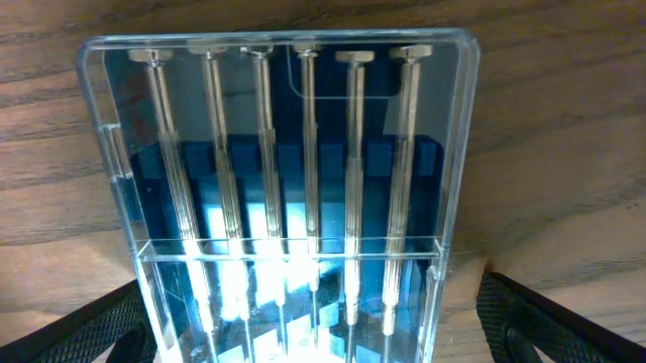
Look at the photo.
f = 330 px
- the screwdriver at pixel (409, 53) relative offset (hand frame): 1 in right; 3 in up; 0 in forward.
- gripper line-up move for the screwdriver-bit case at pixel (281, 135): 0 in left; 2 in up.
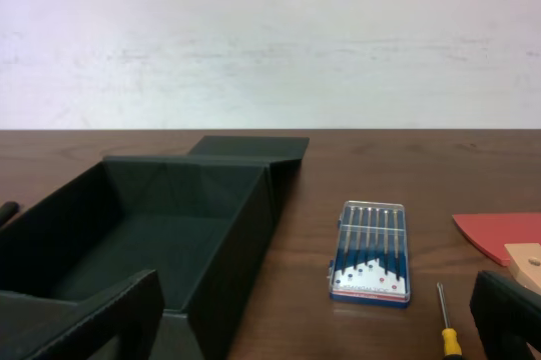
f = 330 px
- the screwdriver at pixel (450, 333) relative offset (hand frame): 4 in right; 5 in down; 4 in forward.
